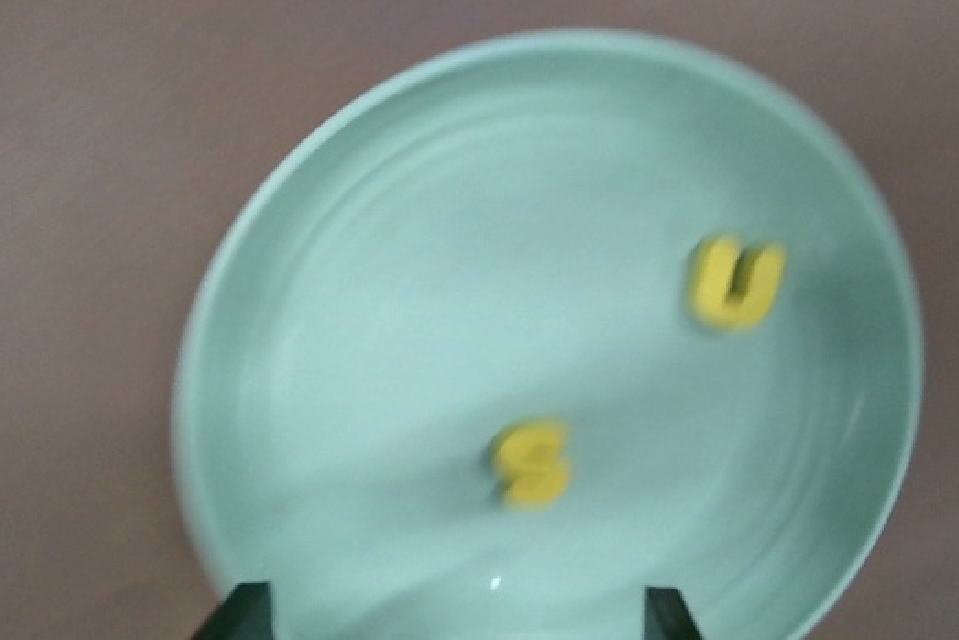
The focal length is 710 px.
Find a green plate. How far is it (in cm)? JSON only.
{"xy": [459, 266], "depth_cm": 19.3}
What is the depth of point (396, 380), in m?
0.198
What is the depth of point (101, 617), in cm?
20.9
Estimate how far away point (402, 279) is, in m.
0.192
